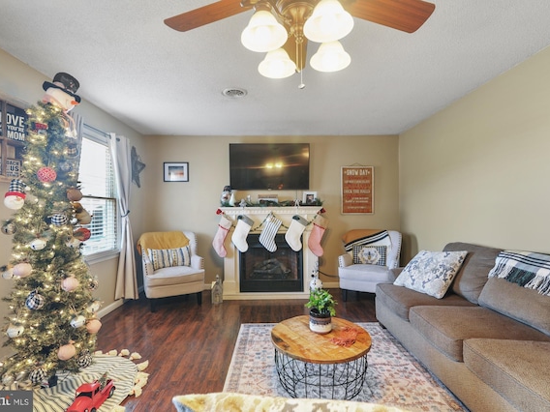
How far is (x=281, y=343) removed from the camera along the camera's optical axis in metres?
1.82

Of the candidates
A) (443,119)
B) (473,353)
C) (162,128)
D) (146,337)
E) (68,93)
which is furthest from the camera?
(162,128)

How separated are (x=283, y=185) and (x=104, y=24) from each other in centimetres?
300

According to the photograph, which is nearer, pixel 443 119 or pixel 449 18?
pixel 449 18

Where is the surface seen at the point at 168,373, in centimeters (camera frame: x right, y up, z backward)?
(-82, -130, -216)

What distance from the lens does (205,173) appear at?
4441 mm

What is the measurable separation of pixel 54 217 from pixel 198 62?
1550 mm

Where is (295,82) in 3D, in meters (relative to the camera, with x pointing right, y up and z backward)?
(0.19, 1.16, -2.61)

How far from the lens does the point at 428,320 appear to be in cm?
202

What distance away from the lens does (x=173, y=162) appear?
4.42m

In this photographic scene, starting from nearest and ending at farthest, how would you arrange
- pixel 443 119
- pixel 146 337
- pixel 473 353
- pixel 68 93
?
pixel 473 353 < pixel 68 93 < pixel 146 337 < pixel 443 119

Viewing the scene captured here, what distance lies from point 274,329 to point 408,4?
203 cm

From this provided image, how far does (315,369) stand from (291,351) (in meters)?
0.60

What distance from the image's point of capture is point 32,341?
1816mm

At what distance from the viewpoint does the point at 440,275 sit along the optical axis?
8.23ft

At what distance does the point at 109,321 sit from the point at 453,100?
4570 millimetres

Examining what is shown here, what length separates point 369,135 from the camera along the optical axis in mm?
4542

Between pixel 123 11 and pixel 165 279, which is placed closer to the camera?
pixel 123 11

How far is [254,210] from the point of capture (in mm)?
4126

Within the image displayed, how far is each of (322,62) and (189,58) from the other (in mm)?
1286

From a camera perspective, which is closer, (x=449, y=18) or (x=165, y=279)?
(x=449, y=18)

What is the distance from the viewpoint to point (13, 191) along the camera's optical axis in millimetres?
1741

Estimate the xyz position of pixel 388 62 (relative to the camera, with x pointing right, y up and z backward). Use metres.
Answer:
(0.93, 1.17, -2.26)
